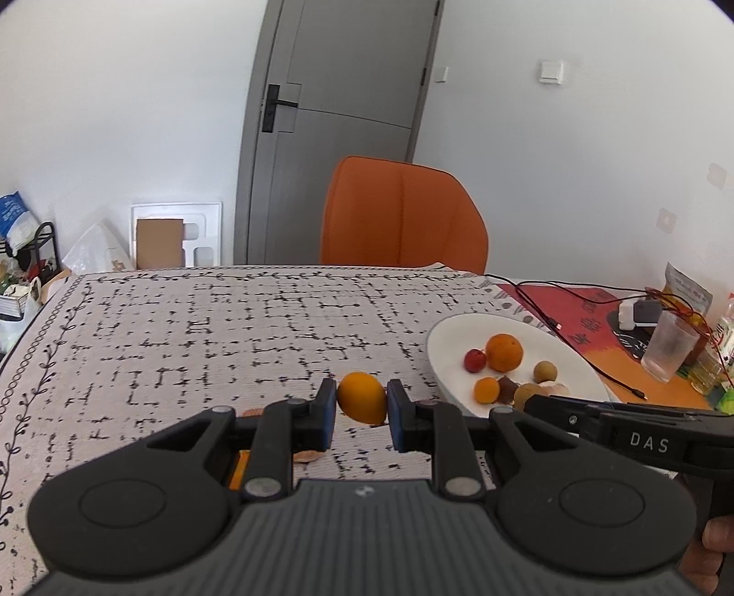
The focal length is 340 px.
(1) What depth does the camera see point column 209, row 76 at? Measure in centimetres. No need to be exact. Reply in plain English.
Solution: In this image, the depth of point column 209, row 76 is roughly 114 centimeters.
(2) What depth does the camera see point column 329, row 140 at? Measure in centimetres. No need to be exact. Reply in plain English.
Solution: In this image, the depth of point column 329, row 140 is roughly 149 centimeters.
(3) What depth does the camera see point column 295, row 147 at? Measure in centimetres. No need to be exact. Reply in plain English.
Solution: In this image, the depth of point column 295, row 147 is roughly 145 centimeters.
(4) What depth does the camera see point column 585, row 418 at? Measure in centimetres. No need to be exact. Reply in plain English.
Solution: In this image, the depth of point column 585, row 418 is roughly 13 centimeters.
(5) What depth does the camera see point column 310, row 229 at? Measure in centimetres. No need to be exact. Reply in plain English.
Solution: In this image, the depth of point column 310, row 229 is roughly 167 centimeters.
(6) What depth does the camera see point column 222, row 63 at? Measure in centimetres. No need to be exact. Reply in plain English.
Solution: In this image, the depth of point column 222, row 63 is roughly 113 centimeters.
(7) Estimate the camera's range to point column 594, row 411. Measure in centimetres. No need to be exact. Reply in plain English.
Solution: In this image, the depth of point column 594, row 411 is roughly 13 centimeters.
